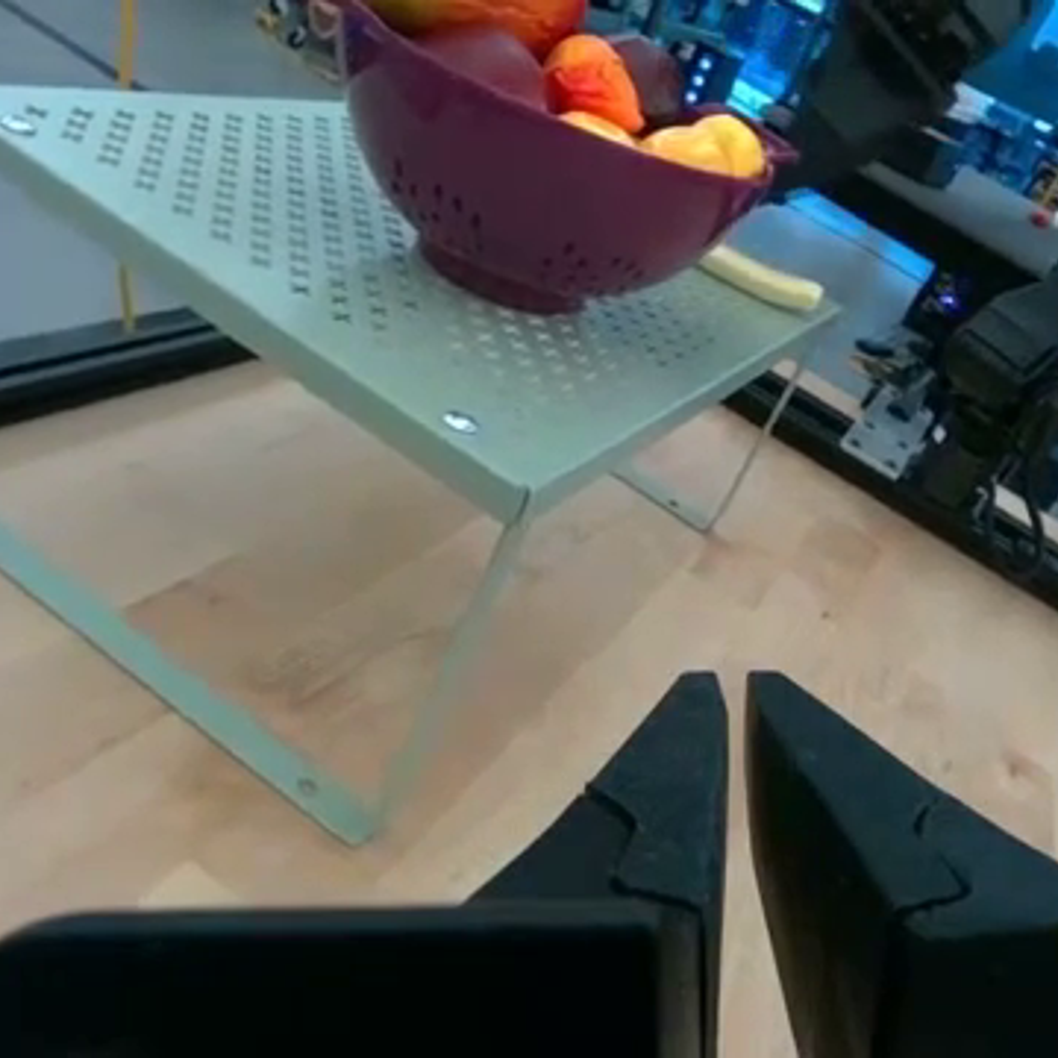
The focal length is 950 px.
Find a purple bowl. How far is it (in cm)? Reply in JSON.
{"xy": [556, 218], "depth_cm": 27.8}
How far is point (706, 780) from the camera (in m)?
0.08
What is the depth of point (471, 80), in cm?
25.0
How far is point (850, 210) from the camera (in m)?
1.14
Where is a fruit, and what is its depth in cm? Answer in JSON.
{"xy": [589, 83], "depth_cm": 29.0}
